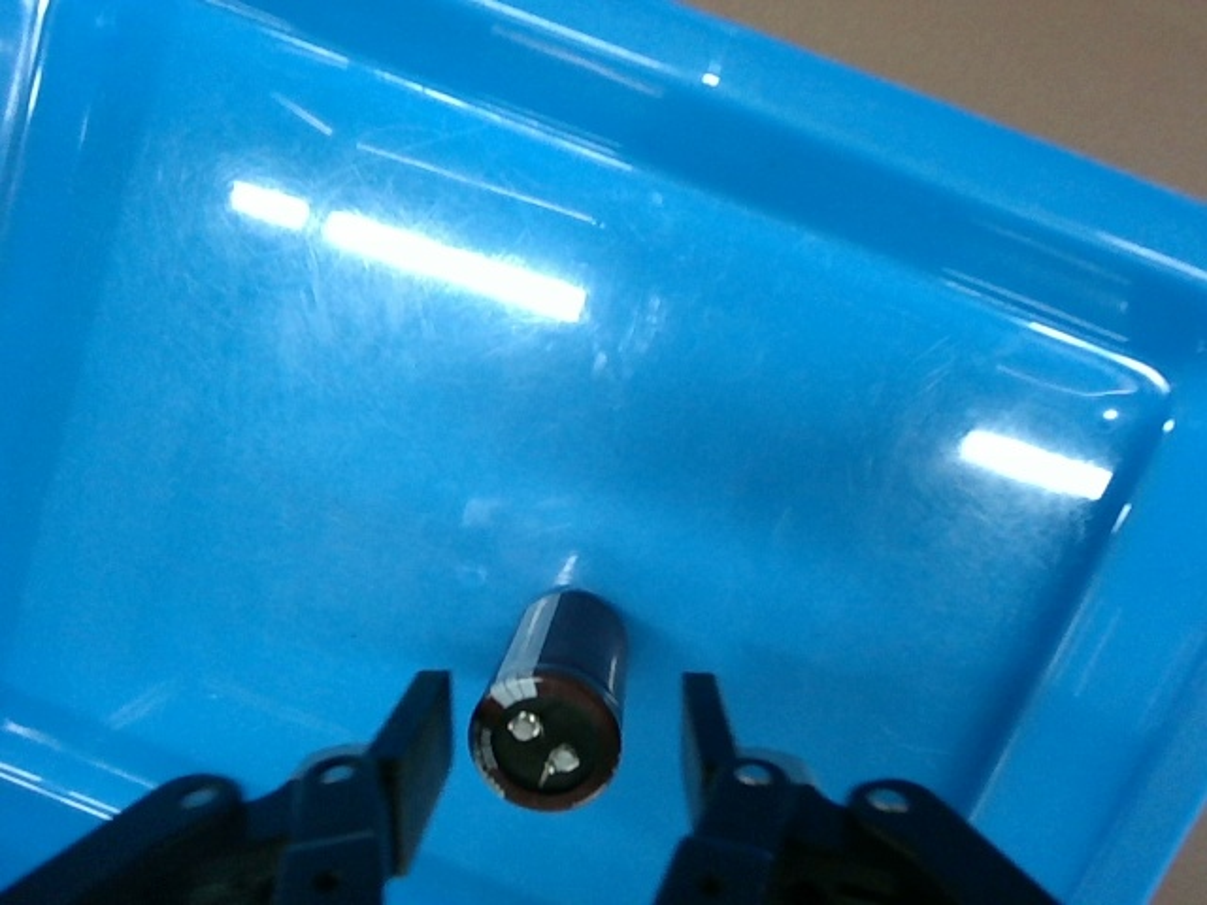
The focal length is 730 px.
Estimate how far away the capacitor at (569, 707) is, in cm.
13.8
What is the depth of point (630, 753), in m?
0.19
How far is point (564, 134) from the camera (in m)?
0.17
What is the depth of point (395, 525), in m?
0.19
